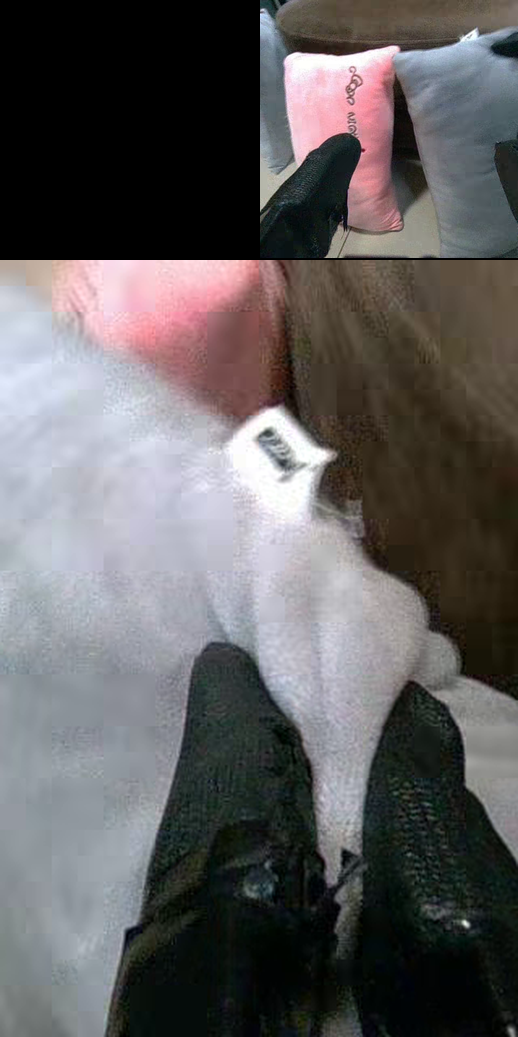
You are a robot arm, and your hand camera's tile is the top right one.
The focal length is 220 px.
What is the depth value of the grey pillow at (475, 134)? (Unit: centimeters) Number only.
31.2
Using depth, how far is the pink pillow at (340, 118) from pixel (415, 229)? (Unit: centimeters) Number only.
31.2
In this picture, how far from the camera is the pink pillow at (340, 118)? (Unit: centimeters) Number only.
39.3
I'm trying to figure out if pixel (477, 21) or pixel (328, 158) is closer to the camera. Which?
pixel (328, 158)
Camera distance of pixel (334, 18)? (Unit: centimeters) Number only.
44.4
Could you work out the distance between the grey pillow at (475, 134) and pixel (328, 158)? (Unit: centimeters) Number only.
27.8
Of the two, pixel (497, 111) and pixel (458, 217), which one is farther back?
pixel (458, 217)
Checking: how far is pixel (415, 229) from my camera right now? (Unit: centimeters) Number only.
50.8
